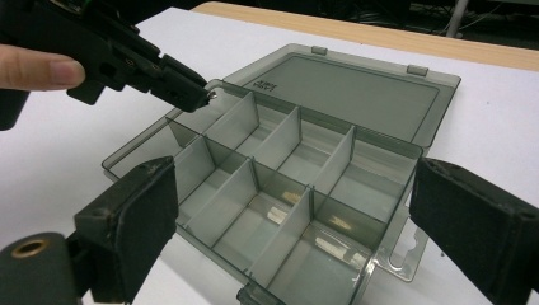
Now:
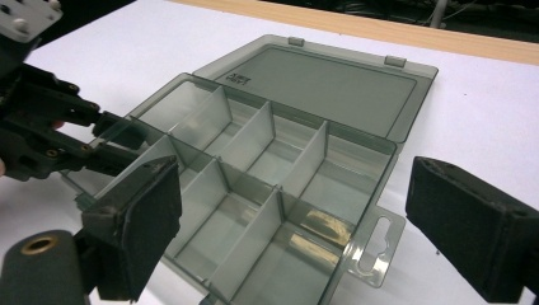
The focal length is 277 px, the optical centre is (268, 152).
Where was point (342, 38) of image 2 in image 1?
[363, 48]
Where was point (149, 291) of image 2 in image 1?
[185, 282]
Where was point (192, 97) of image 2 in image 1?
[221, 102]
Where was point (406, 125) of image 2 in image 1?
[429, 131]
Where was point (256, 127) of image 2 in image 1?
[285, 131]
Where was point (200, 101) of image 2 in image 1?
[230, 105]
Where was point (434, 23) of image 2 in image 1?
[450, 33]
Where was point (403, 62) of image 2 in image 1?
[425, 71]
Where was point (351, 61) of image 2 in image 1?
[373, 70]
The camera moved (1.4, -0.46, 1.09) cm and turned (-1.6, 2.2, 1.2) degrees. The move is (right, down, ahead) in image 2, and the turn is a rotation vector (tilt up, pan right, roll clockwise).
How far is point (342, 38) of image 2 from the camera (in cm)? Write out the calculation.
In image 1: (363, 48)
Lens distortion: small
Corrected for the turn = (363, 48) rotated by (1.6, -2.2, -1.2) degrees = (350, 39)
Disparity in x = 350 - 342 = 8 px, too small to triangulate
Depth by eye: about 34.1 cm
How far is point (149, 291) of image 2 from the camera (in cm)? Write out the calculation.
In image 1: (185, 282)
Lens distortion: small
Corrected for the turn = (185, 282) rotated by (1.6, -2.2, -1.2) degrees = (177, 276)
Disparity in x = 177 - 149 = 28 px
Pixels from centre = 177 - 268 = -91 px
Depth = (focal length * move right - pixels from centre * move ahead) / disparity = (277 * 1.4 - (-91) * 1.09) / 28 = (387.8 - (-99.19)) / 28 = 486.99 / 28 = 17.4 cm
